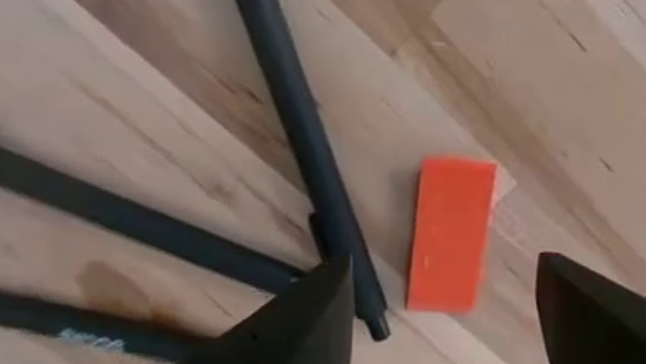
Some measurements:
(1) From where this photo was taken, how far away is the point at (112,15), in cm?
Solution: 14.1
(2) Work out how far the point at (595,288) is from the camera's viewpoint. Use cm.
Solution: 8.0
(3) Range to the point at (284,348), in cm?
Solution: 6.8
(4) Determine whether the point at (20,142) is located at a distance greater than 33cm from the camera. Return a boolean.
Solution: false
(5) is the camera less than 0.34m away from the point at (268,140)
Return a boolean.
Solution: true
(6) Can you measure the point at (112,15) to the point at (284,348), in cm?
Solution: 10.7
